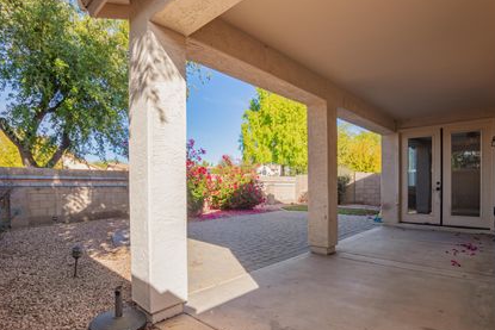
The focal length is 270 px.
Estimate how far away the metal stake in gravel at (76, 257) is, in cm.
331.3
